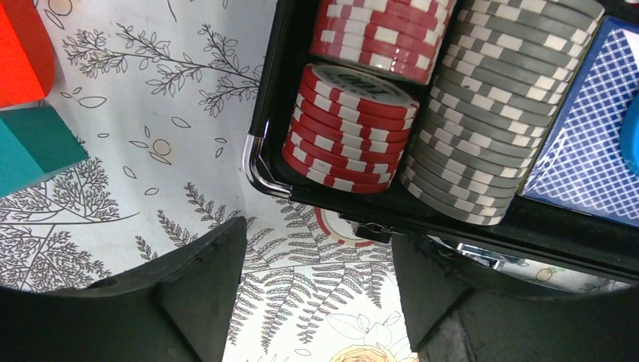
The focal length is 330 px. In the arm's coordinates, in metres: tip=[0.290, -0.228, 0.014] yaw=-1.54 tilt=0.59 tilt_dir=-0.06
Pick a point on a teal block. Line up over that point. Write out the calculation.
Teal block: pixel (41, 148)
Where the gripper would land: (315, 221)
Offset right in the image ≈ -0.103 m
Offset up in the image ≈ 0.039 m
Image right, in the arm's axes = (cos(yaw), sin(yaw)) = (cos(-1.54), sin(-1.54)) = (0.031, -1.000)
Image up, in the arm's axes = (-sin(yaw), cos(yaw)) = (1.000, 0.031)
Move = offset right · image right + offset up · image up = -0.103 · (0.031, -1.000) + 0.039 · (1.000, 0.031) = (0.036, 0.104) m
New position = tip + move = (0.290, -0.228) + (0.036, 0.104) = (0.326, -0.124) m
Distance to move = √(0.036² + 0.104²) = 0.110 m
Lined up before moving (within 0.02 m)? 0.110 ≥ 0.02, so no
